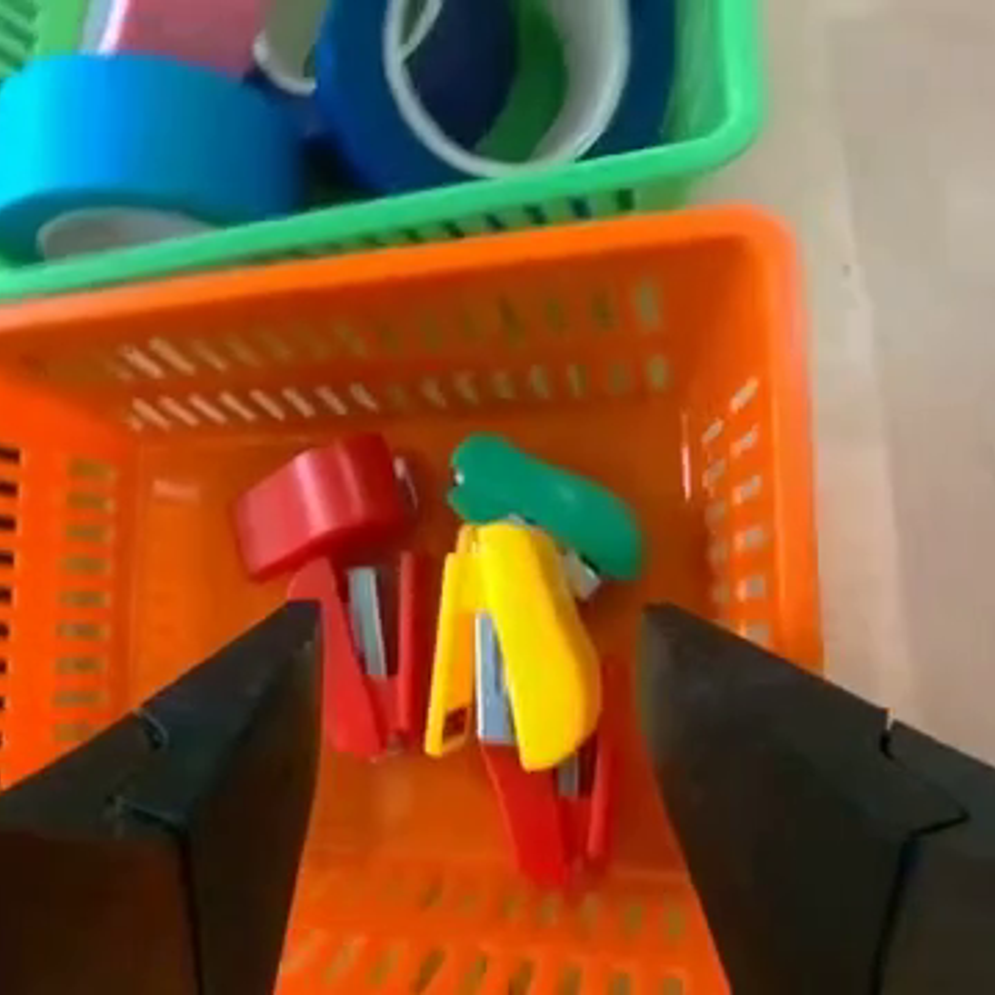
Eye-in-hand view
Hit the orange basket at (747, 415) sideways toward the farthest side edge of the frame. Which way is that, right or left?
Left
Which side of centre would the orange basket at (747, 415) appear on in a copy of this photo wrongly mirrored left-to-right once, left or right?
Left
